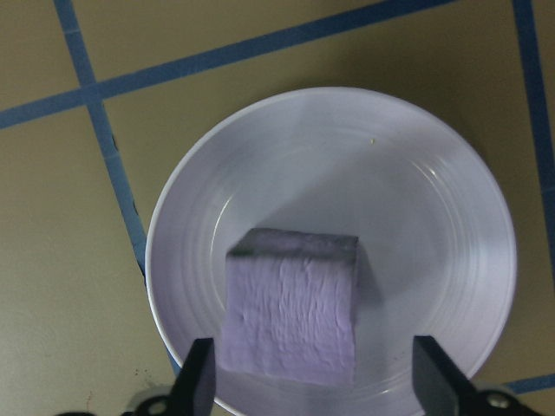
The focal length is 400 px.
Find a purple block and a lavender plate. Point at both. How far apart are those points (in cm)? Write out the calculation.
Purple block: pixel (290, 303), depth ≈ 19.0 cm
Lavender plate: pixel (452, 225), depth ≈ 22.7 cm
Offset in the image plane ≈ 9.9 cm
Depth offset = 22.7 - 19.0 = 3.7 cm
Total distance = √(offset in the image plane² + depth offset²) = √(9.9² + 3.7²) = 10.6 cm
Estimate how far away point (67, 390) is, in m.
0.264
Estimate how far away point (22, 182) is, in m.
0.239
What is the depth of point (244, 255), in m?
0.192
